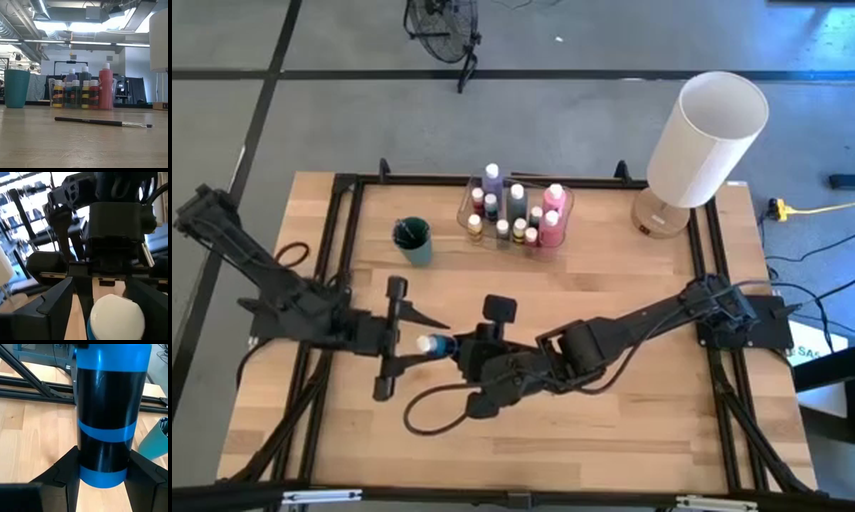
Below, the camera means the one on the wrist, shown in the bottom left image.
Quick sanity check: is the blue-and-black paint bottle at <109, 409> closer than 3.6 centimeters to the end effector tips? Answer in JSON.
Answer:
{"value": false}
